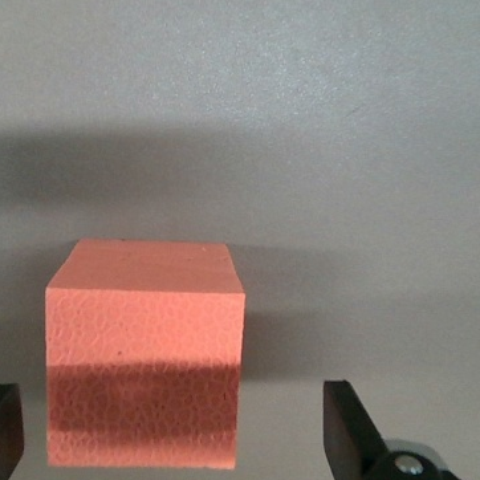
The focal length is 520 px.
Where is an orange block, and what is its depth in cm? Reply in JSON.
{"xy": [143, 314], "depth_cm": 15.5}
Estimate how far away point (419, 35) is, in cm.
20.0
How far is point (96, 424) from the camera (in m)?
0.159
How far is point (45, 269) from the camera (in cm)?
20.9
